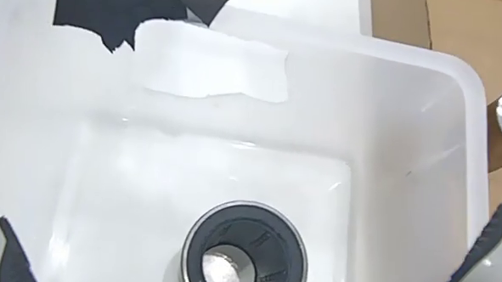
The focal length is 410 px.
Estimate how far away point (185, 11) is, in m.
0.157
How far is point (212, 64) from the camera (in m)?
0.185
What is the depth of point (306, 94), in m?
0.200
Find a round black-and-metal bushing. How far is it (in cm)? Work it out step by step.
Pixel: (275, 260)
Edges: (181, 265), (306, 265)
Apparent size = 306 - 181 = 125 px
Actual size ≈ 5.0 cm
Distance from the camera = focal length * actual size / apparent size = 410 * 5.0 / 125 = 16.4 cm
